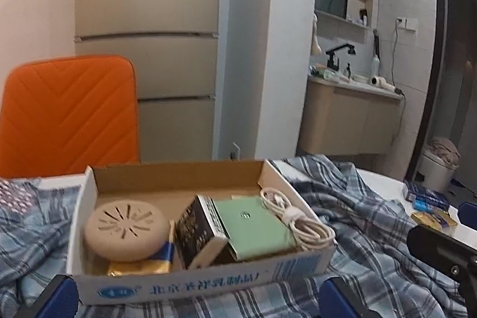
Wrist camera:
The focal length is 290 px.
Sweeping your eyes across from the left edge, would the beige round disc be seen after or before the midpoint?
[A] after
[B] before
B
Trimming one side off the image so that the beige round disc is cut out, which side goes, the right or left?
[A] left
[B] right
A
